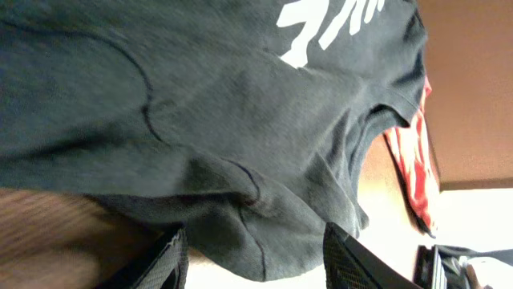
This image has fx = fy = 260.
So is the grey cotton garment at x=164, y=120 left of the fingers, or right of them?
From what I can see, left.
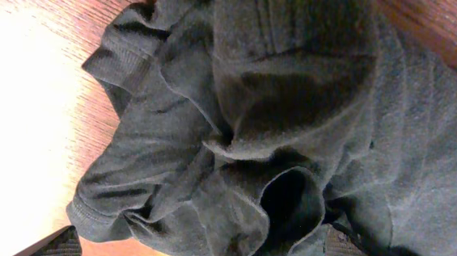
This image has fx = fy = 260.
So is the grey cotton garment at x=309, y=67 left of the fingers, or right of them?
From what I can see, right.
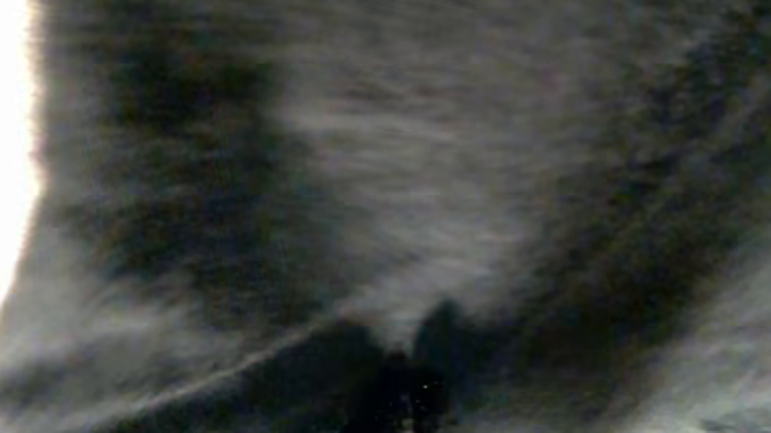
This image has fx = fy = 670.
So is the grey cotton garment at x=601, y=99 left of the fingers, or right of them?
From what I can see, right.
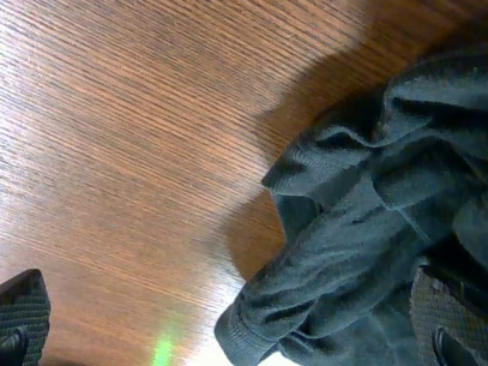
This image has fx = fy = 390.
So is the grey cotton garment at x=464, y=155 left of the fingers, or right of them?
From what I can see, right.
